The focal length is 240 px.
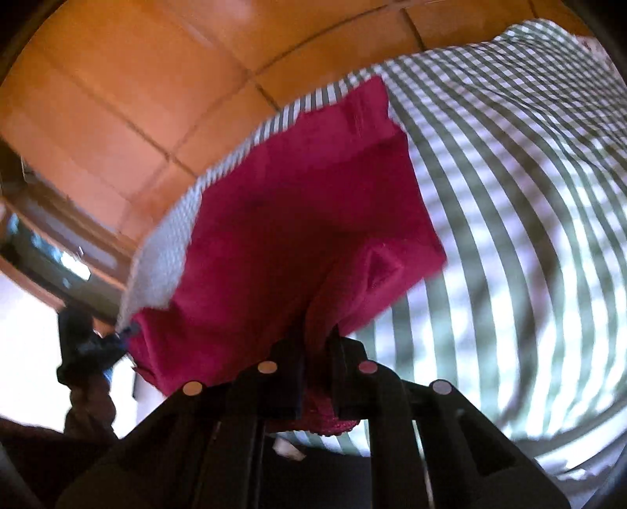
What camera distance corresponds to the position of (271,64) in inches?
16.41

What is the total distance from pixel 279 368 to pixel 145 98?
77.9 centimetres

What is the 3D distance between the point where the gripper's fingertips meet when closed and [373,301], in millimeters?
41

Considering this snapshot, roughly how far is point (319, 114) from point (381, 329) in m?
0.32

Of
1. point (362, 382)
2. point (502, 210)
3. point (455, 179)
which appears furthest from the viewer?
point (455, 179)

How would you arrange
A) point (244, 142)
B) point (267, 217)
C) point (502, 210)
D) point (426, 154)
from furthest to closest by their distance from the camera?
point (244, 142)
point (267, 217)
point (426, 154)
point (502, 210)

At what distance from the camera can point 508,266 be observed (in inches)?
4.70

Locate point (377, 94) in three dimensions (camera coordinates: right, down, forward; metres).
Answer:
(0.091, -0.233, 0.269)

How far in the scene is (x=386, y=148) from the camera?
0.753 ft

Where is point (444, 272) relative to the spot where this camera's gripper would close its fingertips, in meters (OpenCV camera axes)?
(0.089, -0.030, 0.019)

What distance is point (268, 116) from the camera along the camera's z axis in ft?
1.77

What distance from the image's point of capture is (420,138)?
0.709ft

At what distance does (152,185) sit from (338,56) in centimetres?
77.4

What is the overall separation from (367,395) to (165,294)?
0.51 meters

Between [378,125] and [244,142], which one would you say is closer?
[378,125]

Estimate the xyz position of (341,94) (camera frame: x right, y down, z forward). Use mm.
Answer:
(58, -331, 393)

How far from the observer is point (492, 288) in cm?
12.2

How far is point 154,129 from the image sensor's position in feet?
1.79

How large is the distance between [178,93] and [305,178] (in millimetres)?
526

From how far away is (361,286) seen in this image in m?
0.13

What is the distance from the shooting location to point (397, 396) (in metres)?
0.06

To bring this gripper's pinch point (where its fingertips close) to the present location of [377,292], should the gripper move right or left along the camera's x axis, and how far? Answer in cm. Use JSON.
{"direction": "right", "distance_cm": 3.8}

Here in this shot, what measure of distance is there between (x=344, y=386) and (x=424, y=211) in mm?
158

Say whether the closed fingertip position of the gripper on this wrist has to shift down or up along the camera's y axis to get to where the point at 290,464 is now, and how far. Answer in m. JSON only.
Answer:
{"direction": "down", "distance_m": 0.132}

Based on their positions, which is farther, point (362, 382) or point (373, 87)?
point (373, 87)

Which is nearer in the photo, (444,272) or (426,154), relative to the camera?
(444,272)

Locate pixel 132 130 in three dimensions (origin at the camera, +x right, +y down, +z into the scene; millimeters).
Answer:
(-575, -422, 530)
